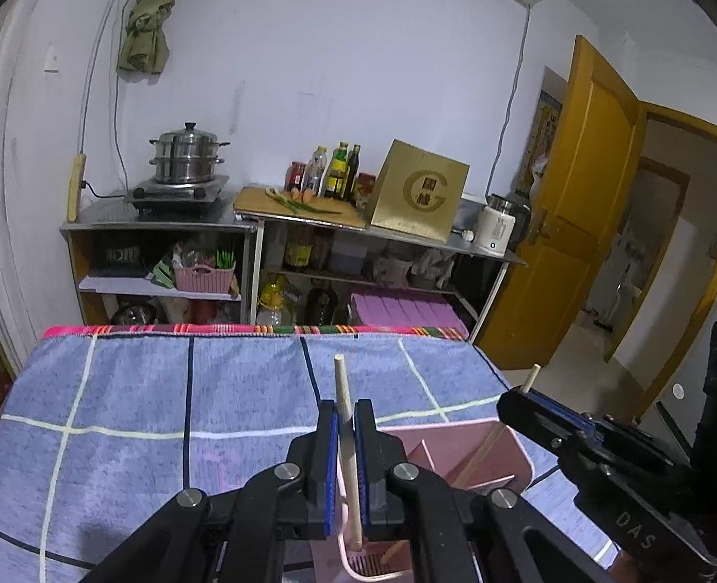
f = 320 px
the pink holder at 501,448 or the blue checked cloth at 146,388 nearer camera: The pink holder.
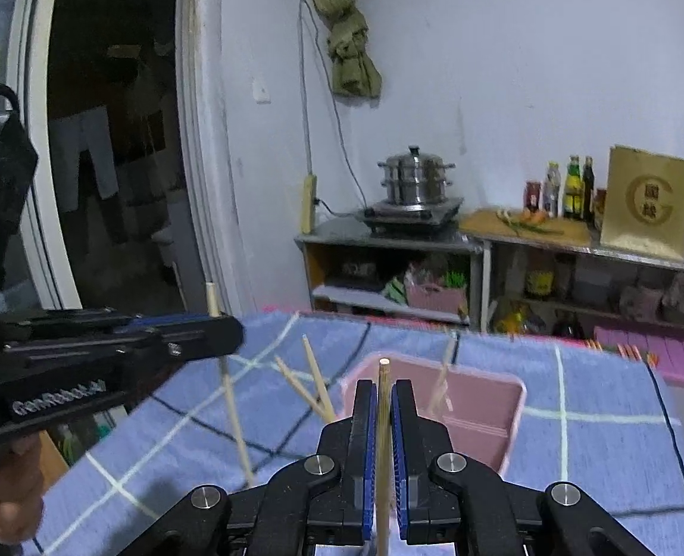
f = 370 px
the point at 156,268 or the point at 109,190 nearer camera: The point at 109,190.
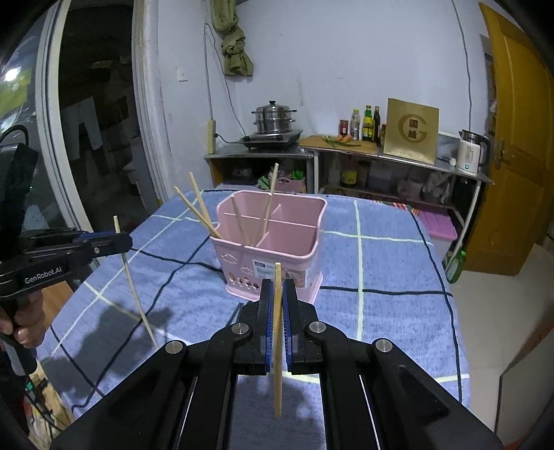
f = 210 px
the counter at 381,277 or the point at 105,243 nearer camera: The point at 105,243.
